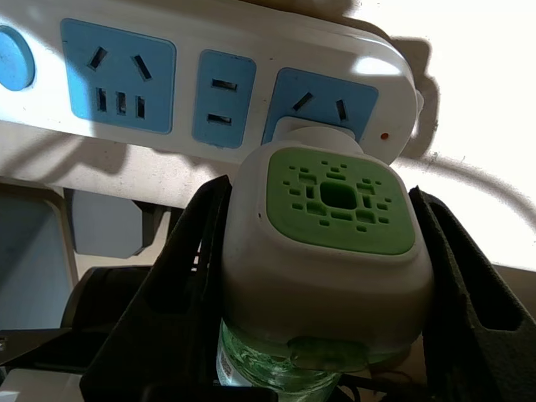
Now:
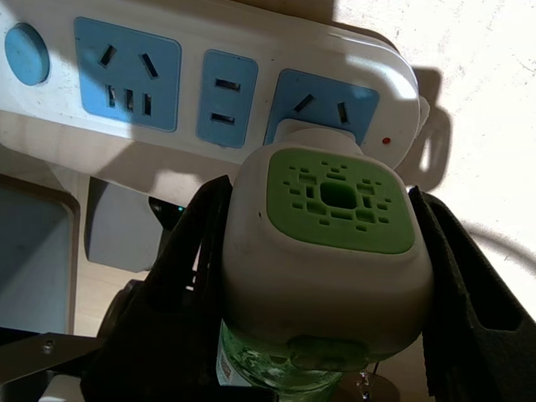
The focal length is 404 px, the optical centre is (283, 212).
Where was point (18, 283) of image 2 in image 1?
[12, 284]
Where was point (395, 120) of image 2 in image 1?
moved
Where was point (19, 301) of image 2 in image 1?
[17, 301]
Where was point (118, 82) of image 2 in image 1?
moved
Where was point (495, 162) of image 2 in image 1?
hidden
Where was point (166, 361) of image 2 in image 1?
on the gripper
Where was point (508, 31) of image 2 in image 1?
out of view
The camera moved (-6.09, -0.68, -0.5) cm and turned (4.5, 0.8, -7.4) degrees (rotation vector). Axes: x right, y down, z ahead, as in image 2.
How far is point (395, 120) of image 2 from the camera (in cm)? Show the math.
Match in image 1: it moved, so can't triangulate
Estimated depth: about 13.2 cm
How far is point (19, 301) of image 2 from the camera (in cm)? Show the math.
Match in image 1: (17, 301)
Lens distortion: small
Corrected for the turn = (17, 301) rotated by (-4.5, -0.8, 7.4) degrees = (-8, 299)
Parallax in x = -8 - 19 = -27 px
Pixels from centre = -8 - 283 = -291 px
Depth = (focal length * move right - pixels from centre * move ahead) / parallax = (404 * (-6.09) - (-291) * (-0.5)) / (-27) = (-2460.36 - 145.5) / (-27) = -2605.86 / (-27) = 96.5 cm
